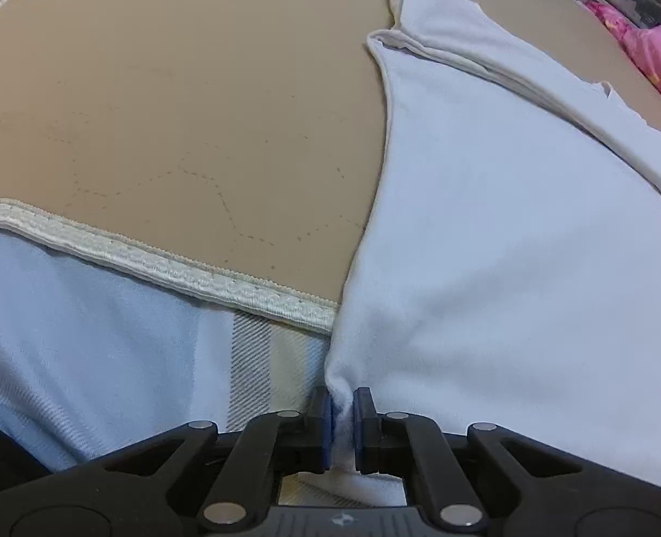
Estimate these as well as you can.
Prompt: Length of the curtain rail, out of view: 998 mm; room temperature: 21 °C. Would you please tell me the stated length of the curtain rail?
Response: 998 mm

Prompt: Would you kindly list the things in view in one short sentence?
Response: A black two-fingered gripper, a white cloth, a tan surface with a pale trim, a light blue fabric with stripes, and a bit of pink patterned fabric are in view.

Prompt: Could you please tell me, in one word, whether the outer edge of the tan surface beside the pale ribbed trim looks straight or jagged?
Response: Straight

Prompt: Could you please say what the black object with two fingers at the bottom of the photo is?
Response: A robot gripper

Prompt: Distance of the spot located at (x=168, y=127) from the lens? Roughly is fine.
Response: About 200 millimetres.

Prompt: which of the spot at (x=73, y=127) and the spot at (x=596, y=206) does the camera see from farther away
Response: The spot at (x=596, y=206).

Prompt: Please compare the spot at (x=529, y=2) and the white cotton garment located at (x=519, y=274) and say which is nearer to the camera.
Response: The white cotton garment located at (x=519, y=274).

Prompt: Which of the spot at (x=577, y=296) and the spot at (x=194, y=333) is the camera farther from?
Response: The spot at (x=577, y=296).

